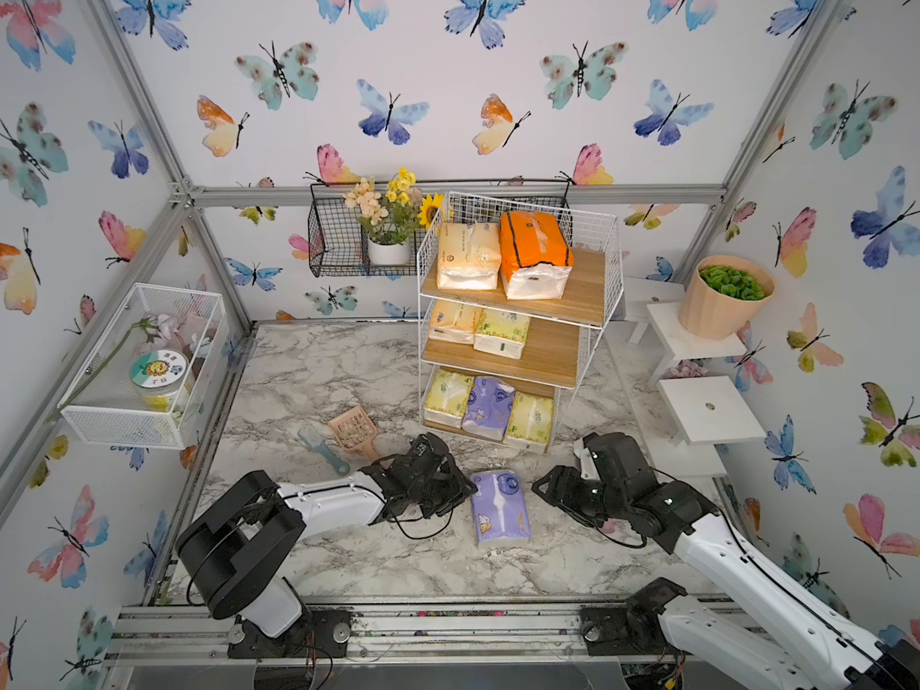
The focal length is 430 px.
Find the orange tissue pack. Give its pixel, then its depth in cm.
(535, 259), 65.3 cm
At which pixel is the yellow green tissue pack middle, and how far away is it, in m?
(496, 332), 0.798 m
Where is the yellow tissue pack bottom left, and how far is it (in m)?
(448, 397), 1.000 m
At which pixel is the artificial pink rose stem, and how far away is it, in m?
(161, 328), 0.766 m
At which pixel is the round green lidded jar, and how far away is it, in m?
(157, 375), 0.659 m
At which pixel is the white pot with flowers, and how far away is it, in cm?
(395, 210), 86.7 cm
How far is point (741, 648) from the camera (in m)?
0.53
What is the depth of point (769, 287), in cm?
80.9
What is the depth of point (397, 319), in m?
1.27
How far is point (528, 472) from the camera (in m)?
0.95
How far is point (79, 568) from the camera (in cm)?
69.6
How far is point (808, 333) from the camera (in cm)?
76.8
